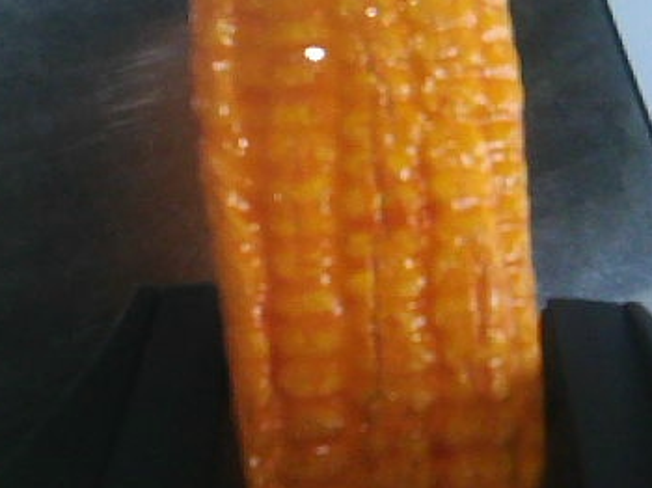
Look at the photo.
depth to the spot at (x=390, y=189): 9.4 centimeters.
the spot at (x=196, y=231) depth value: 15.5 centimeters.
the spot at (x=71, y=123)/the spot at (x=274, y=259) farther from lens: The spot at (x=71, y=123).
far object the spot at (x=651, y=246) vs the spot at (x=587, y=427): The spot at (x=651, y=246).
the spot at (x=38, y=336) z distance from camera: 14.7 centimeters.
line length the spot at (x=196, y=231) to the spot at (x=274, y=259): 6.3 centimeters.
